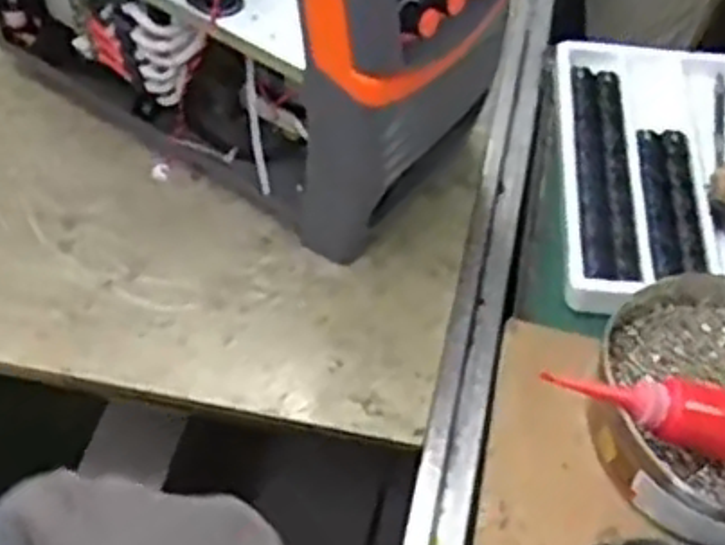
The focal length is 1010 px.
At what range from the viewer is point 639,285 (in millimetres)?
796

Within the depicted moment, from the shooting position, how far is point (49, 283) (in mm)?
850

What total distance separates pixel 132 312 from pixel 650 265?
0.420m

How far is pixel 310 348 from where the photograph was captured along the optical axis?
2.697 feet

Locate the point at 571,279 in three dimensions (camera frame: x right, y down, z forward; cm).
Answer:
(17.0, 0.6, 81.9)

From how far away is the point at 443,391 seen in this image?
2.614 feet

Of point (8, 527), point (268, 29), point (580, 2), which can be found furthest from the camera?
point (580, 2)

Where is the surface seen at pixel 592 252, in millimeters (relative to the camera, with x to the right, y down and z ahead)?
(189, -16, 823)

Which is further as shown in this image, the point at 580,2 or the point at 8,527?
the point at 580,2

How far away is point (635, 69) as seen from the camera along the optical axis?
37.87 inches

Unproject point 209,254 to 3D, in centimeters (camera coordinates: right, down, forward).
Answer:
(-12.8, -1.7, 87.1)

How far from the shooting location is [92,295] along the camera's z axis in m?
0.845

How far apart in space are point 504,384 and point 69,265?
0.370m

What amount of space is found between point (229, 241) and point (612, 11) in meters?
0.685

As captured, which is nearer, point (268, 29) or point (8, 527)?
point (8, 527)

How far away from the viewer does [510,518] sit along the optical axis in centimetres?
71.1

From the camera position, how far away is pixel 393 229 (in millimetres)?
888

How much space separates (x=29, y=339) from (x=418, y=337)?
29.9 cm

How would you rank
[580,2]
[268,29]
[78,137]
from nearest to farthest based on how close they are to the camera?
1. [268,29]
2. [78,137]
3. [580,2]

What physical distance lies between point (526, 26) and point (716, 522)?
1.974 ft

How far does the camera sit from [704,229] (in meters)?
0.850

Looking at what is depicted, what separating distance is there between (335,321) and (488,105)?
0.940ft
